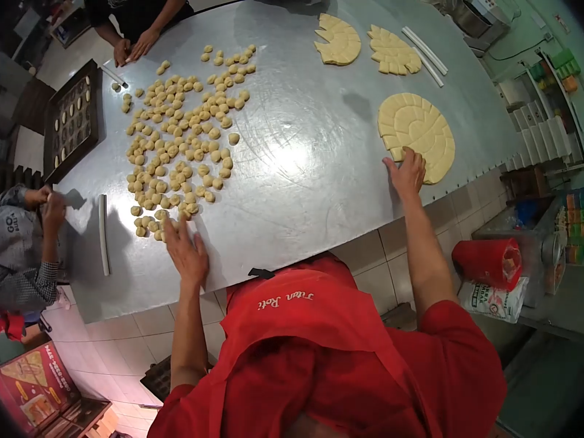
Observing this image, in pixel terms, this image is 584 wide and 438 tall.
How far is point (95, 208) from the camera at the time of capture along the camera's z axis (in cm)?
55.1

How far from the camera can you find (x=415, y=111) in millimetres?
620

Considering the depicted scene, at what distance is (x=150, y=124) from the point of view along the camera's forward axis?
1.910ft

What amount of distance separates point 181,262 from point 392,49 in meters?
1.027

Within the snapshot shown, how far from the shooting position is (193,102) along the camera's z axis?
586 millimetres

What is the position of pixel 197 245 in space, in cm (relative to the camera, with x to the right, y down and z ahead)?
(-24.5, 7.1, 54.6)

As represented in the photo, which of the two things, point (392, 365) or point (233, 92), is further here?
point (233, 92)

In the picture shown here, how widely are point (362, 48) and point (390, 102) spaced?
25.8 centimetres

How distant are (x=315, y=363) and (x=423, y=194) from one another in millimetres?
614

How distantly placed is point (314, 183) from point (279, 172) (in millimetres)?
100

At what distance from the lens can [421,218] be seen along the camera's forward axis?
467mm

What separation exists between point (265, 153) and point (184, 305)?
0.449 m

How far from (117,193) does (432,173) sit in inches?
40.40

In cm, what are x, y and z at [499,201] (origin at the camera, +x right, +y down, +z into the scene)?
(195.3, -15.1, 142.1)

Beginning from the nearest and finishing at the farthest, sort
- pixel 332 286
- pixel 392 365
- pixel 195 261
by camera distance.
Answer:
pixel 392 365, pixel 332 286, pixel 195 261

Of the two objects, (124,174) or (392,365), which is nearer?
(392,365)

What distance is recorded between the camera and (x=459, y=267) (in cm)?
146.0

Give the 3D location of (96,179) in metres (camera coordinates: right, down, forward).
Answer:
(-0.694, -0.134, 0.560)

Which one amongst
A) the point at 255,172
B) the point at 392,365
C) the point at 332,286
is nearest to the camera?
the point at 392,365

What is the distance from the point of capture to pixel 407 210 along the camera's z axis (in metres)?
0.527

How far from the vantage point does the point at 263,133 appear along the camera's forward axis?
0.605 m

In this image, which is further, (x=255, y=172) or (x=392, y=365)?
(x=255, y=172)

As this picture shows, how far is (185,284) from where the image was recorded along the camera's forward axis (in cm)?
49.4
